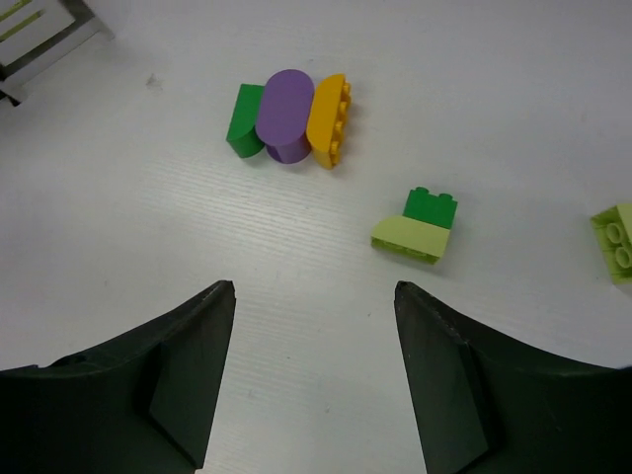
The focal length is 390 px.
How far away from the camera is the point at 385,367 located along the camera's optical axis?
259 mm

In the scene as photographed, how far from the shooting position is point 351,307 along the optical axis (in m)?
0.271

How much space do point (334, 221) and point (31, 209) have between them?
260 mm

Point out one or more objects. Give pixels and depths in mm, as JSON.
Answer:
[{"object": "loose legos", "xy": [286, 114], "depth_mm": 278}, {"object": "table", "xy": [148, 217], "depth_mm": 310}]

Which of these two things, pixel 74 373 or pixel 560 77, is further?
pixel 560 77

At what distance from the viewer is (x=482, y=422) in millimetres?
70

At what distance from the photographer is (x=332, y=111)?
0.274 meters

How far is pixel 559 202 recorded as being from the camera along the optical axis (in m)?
0.267

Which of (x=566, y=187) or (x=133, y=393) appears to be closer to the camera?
(x=133, y=393)

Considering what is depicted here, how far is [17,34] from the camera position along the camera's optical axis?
1.053ft

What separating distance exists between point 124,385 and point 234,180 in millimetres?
251

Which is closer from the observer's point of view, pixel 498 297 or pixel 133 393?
pixel 133 393

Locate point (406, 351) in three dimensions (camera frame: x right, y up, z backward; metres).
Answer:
(0.032, -0.039, -0.131)

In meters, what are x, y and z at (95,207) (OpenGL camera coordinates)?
(-0.180, 0.023, -0.319)

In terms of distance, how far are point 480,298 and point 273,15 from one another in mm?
289

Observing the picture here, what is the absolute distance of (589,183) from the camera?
267 mm

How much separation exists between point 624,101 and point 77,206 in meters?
0.430

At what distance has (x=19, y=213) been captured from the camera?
0.329 metres
